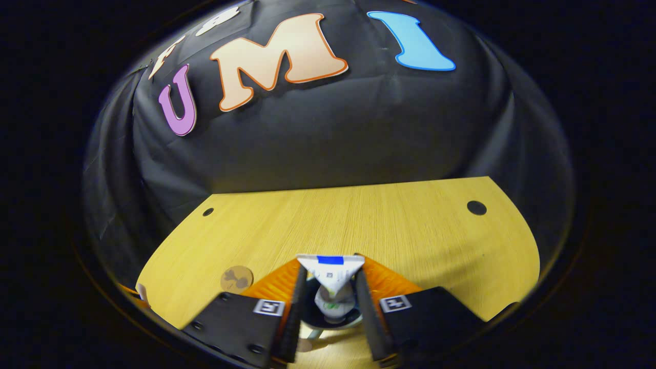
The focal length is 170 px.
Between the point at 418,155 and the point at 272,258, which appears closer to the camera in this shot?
the point at 272,258

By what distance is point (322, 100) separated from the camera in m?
0.333

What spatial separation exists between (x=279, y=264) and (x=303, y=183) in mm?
285

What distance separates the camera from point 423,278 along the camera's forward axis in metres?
0.186

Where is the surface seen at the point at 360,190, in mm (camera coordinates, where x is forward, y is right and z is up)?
(448, 87, -7)

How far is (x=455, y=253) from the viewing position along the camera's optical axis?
19.9cm

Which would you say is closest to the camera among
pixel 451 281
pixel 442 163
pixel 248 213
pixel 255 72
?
pixel 451 281

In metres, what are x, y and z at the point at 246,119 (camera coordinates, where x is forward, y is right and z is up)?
(0.378, -0.226, 0.216)

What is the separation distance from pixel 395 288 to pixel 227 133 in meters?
0.550

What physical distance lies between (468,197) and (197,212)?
93.7 centimetres

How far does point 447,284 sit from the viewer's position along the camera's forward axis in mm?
157

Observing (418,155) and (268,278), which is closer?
(268,278)

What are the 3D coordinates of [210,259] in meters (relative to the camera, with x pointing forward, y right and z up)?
(0.299, -0.299, -0.202)

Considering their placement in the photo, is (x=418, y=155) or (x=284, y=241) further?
(x=418, y=155)

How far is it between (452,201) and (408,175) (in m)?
0.151

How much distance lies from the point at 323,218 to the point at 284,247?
11.8 centimetres

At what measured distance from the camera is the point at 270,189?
53.8 centimetres

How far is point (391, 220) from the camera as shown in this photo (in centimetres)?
32.1

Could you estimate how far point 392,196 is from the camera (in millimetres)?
392

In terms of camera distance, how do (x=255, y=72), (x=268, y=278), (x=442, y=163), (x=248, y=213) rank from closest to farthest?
(x=268, y=278) < (x=255, y=72) < (x=442, y=163) < (x=248, y=213)

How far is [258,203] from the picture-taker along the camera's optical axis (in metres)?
0.502

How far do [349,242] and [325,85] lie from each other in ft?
1.271

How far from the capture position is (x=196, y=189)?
1.719 ft
